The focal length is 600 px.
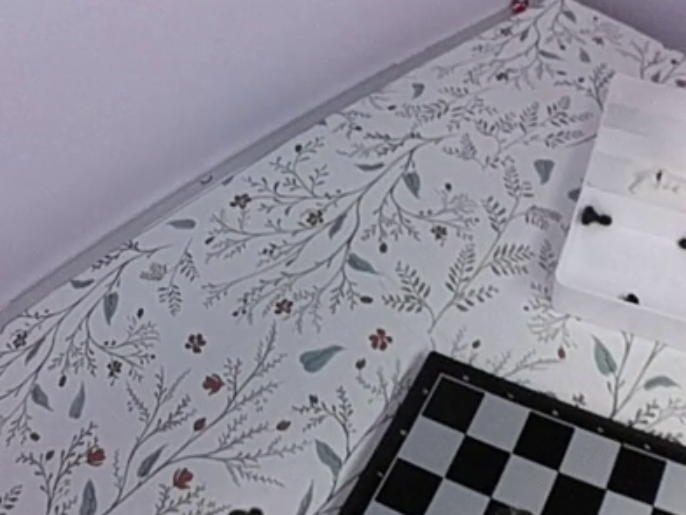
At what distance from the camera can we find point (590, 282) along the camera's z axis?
1.387ft

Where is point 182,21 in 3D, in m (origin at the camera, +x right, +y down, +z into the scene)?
(-0.139, -0.199, 0.472)

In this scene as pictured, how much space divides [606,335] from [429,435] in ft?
0.49

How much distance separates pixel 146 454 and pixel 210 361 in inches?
3.36

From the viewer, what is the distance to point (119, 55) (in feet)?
1.49

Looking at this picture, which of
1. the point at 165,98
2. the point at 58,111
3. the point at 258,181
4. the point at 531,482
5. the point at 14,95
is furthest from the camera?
the point at 258,181

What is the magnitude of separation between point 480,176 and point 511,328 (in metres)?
0.15

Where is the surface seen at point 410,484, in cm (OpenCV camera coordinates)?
(4.0, 13.8, 34.3)

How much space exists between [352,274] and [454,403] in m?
0.14

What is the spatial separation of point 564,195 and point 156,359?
0.36 meters

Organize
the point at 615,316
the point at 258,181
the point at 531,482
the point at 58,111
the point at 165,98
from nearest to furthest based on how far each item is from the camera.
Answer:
the point at 531,482
the point at 615,316
the point at 58,111
the point at 165,98
the point at 258,181

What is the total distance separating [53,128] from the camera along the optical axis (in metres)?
0.46

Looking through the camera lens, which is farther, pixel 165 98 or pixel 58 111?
pixel 165 98

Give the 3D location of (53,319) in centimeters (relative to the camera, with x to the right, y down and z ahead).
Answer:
(-25.4, 5.6, 48.2)

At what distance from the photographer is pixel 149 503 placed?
1.224ft

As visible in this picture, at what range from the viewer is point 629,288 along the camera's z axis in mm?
414

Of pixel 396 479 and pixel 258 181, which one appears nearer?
pixel 396 479

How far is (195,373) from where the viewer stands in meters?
0.43

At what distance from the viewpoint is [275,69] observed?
1.850 feet

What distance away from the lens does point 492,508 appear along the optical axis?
0.33 metres

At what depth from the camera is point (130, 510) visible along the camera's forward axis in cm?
37.1

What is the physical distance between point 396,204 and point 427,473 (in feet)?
0.78

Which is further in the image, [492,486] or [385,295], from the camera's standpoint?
[385,295]
